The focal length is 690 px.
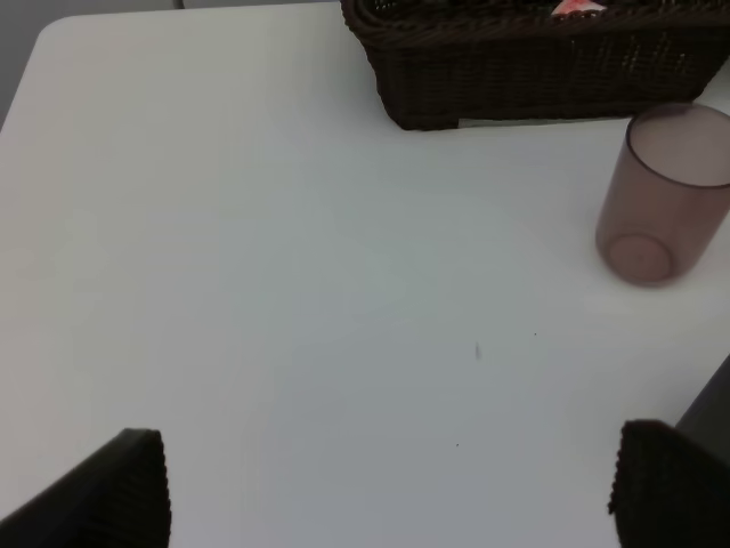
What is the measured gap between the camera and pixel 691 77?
51.6 cm

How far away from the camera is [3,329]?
45.4 centimetres

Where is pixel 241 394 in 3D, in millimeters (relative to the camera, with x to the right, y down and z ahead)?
(-79, 70, 419)

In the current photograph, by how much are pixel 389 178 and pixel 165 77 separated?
24.0 cm

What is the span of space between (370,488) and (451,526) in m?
0.048

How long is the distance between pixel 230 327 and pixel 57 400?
0.110 meters

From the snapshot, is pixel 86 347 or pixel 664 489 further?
pixel 86 347

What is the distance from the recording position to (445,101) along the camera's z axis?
0.532 metres

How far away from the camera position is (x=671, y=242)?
0.419 meters

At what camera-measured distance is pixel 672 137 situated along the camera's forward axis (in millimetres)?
421

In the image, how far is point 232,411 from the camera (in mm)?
412

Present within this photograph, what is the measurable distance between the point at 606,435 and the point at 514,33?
26.5 centimetres

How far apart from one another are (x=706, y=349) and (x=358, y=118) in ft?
1.044

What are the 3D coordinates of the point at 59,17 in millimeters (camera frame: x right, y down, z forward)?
(-320, -267, 717)

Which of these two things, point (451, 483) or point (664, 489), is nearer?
point (664, 489)

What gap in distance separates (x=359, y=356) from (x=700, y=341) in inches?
8.36

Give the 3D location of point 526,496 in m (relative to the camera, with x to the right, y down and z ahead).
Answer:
(0.084, 0.117, 0.376)

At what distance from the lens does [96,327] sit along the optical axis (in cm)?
45.3

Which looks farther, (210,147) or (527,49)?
(210,147)

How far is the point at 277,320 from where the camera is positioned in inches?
17.82

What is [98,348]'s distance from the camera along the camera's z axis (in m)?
0.442

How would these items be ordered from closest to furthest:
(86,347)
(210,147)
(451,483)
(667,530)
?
(667,530) < (451,483) < (86,347) < (210,147)

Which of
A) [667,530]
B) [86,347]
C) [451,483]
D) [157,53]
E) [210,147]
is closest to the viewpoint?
[667,530]
